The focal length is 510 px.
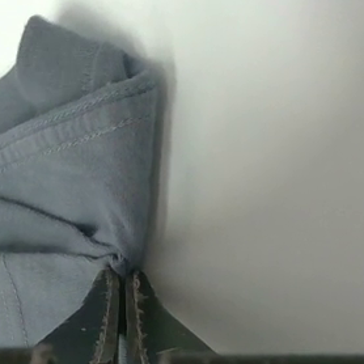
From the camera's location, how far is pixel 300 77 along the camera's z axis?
5.58 inches

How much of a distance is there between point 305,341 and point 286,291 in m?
0.016

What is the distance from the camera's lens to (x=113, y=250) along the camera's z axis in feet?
0.504

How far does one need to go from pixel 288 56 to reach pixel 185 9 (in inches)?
1.57

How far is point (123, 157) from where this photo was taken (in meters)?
0.157

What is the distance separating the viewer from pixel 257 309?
0.154 m

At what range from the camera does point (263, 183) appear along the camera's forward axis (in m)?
0.150

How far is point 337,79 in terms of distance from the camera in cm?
13.6

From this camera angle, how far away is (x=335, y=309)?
14.0cm

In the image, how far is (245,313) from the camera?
156 millimetres

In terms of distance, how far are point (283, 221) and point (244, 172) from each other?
2.0cm

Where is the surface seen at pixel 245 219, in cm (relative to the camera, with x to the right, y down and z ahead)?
(2.0, 1.1, 15.4)

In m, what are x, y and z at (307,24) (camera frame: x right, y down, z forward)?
(0.035, -0.045, 0.139)

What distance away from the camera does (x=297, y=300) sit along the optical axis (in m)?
0.146

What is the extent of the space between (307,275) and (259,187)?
0.030 metres

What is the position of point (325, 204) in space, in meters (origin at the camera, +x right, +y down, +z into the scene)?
(0.040, 0.006, 0.140)
